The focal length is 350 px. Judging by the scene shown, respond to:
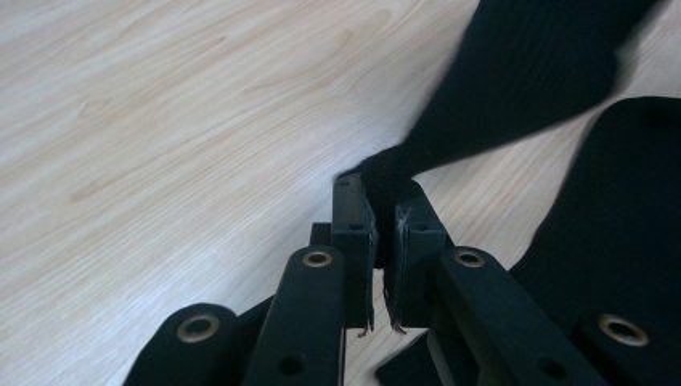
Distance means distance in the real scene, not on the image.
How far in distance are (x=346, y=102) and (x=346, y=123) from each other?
18mm

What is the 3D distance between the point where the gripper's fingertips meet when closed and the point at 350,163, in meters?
0.10

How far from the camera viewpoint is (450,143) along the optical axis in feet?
0.36

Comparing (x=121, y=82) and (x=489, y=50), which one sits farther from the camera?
(x=121, y=82)

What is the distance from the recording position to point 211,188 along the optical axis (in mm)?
193

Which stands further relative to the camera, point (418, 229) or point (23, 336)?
point (23, 336)

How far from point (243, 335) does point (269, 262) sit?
0.373 ft

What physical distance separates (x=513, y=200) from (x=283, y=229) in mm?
128

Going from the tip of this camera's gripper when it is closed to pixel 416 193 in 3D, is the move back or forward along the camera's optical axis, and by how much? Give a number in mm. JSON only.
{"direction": "back", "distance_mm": 18}

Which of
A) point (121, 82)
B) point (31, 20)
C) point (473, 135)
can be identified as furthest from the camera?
point (31, 20)

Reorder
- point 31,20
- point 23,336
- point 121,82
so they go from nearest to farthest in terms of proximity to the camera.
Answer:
point 23,336, point 121,82, point 31,20

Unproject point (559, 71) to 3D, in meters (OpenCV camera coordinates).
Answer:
(0.078, -0.043, 0.121)

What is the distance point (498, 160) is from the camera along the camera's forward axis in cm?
20.8

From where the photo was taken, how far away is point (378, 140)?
0.701ft

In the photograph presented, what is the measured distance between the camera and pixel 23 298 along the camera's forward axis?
0.16 m

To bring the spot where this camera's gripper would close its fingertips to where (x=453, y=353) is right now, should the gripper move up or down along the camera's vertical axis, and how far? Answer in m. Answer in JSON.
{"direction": "down", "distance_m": 0.024}

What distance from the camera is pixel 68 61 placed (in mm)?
244

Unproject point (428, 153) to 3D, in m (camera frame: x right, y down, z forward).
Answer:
(0.028, -0.012, 0.109)

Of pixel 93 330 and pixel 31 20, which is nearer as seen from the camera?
pixel 93 330

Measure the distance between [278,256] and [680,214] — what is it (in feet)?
0.72

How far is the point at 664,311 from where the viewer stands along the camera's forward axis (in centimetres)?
16.3

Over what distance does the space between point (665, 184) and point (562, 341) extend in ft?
0.71

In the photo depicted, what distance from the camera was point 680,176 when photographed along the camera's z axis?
0.20 metres

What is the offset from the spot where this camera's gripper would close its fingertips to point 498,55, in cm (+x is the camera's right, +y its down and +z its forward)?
(4.6, -5.5, 1.0)

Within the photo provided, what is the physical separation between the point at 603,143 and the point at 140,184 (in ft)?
0.91

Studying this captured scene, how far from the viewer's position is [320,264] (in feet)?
0.23

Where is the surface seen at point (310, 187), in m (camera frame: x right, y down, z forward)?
(-0.016, -0.003, 0.195)
